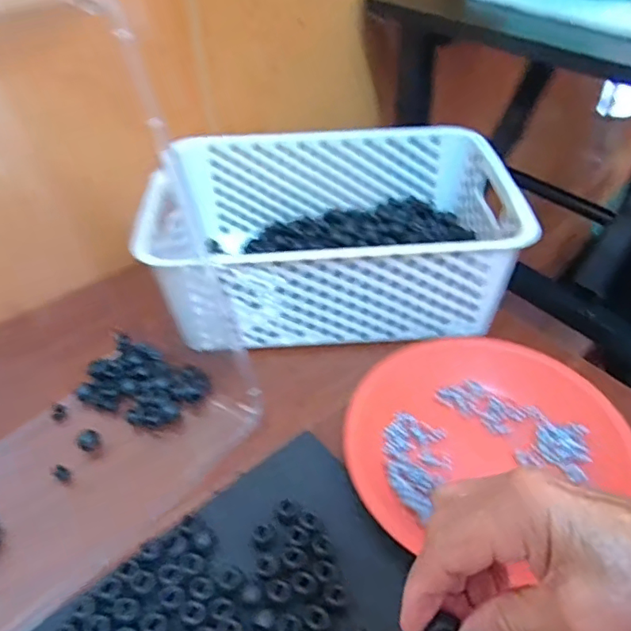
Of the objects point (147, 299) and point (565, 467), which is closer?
point (565, 467)

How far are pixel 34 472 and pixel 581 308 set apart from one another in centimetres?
51.6

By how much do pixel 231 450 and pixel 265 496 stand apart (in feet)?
0.176

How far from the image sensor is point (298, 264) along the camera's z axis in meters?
0.418

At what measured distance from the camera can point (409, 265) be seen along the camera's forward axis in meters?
0.422

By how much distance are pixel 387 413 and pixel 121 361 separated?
221 mm

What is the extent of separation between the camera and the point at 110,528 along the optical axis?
383mm

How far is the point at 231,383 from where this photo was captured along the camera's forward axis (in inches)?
18.32

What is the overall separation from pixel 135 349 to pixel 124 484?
0.377ft

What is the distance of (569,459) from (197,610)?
268mm

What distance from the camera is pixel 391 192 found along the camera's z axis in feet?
1.930

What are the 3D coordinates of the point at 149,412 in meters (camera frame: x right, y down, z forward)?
(-0.128, 0.075, 0.419)

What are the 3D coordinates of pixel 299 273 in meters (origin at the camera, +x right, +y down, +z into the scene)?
(-0.013, -0.033, 0.424)

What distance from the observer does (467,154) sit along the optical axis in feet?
1.768

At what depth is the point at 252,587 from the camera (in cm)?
32.2

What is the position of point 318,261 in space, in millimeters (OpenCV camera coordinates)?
(2, -41, 414)

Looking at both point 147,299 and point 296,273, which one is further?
point 147,299

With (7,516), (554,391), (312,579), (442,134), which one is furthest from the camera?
(442,134)

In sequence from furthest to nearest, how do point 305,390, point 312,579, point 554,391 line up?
point 305,390 → point 554,391 → point 312,579

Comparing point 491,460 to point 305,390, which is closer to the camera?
point 491,460

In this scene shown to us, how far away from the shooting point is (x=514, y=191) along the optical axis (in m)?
0.451

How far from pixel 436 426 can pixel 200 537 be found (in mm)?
187

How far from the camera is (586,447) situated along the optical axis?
392mm
